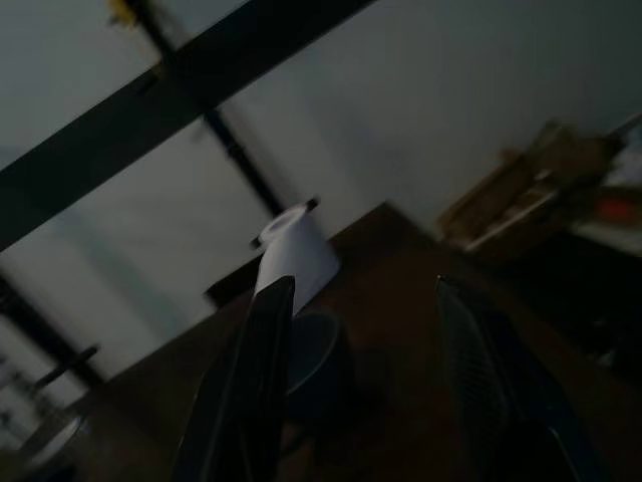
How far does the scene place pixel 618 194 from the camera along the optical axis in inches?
45.53

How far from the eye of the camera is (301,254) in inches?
19.74

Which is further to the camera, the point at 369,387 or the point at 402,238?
the point at 402,238

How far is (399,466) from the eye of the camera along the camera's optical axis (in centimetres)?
24.5

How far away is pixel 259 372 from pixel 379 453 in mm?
227

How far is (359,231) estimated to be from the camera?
2.031ft

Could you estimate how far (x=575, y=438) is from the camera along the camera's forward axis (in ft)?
0.222

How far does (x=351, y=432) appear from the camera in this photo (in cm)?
29.2

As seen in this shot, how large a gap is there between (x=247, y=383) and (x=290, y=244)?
0.421 m

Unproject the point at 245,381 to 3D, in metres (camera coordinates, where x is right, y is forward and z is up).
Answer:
(-0.013, 0.071, -0.025)

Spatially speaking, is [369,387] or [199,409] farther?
[369,387]

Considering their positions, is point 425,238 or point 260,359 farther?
point 425,238

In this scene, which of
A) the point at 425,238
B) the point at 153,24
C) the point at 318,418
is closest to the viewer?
the point at 318,418

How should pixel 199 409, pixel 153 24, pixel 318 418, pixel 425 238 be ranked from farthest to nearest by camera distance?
pixel 153 24
pixel 425 238
pixel 318 418
pixel 199 409

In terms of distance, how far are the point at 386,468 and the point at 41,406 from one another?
0.536 m

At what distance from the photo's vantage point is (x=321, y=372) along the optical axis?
27.4 centimetres

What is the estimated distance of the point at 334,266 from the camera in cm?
53.2

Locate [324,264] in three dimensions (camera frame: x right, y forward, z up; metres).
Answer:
(0.005, 0.521, -0.036)

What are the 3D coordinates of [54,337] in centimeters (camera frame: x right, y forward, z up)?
(-85.4, 130.9, -32.5)

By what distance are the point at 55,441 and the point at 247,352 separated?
64.3 centimetres

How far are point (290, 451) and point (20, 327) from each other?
1309 mm

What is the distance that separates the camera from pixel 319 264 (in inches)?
20.32

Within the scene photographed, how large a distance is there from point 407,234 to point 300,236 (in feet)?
0.437
